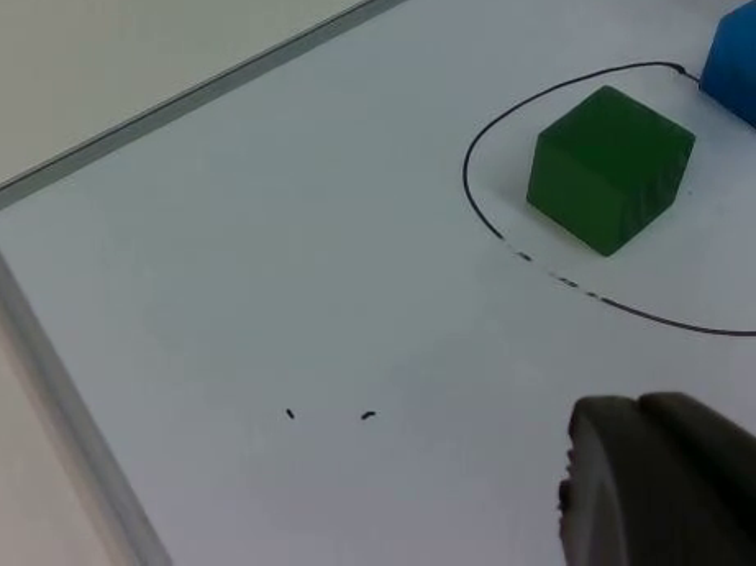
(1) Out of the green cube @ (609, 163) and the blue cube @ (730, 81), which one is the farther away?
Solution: The blue cube.
